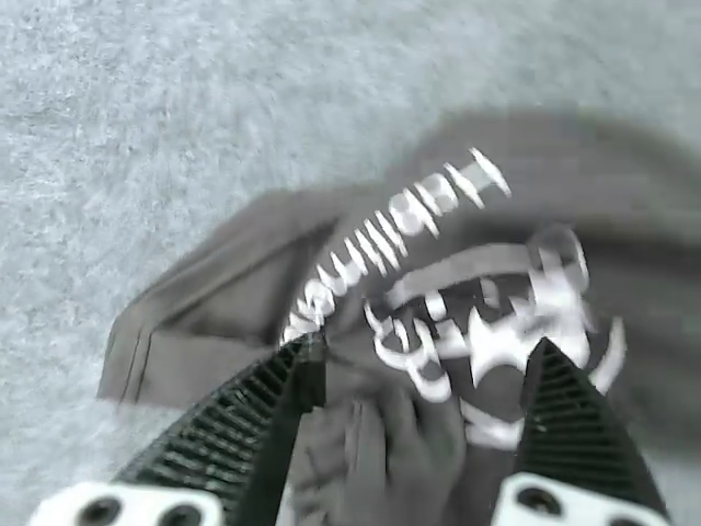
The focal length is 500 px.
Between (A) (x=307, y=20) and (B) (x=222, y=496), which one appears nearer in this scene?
(B) (x=222, y=496)

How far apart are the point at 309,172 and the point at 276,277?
0.055 m

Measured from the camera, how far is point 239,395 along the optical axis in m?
0.103

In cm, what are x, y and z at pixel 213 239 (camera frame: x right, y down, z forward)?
(-6.2, -1.0, 24.8)

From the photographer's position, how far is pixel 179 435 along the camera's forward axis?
0.294 ft

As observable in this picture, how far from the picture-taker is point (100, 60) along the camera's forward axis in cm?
24.0

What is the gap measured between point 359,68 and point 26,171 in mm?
169

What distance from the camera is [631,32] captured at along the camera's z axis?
25.4cm

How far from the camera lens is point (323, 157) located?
0.249 meters

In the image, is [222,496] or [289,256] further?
[289,256]

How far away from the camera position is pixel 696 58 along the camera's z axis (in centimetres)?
25.6

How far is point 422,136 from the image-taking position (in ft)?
0.823

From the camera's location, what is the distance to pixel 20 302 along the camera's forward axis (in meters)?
0.245

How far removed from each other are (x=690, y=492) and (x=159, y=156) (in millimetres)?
325

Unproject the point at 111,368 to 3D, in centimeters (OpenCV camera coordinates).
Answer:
(-11.3, 5.4, 24.8)

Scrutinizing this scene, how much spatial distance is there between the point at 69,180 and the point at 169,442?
19.8cm

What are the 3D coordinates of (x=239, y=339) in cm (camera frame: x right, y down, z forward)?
(-4.8, 3.9, 24.1)

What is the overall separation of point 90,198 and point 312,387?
17.8 centimetres

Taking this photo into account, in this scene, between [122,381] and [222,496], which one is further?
[122,381]

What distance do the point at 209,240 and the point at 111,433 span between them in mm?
108

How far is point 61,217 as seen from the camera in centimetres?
24.4
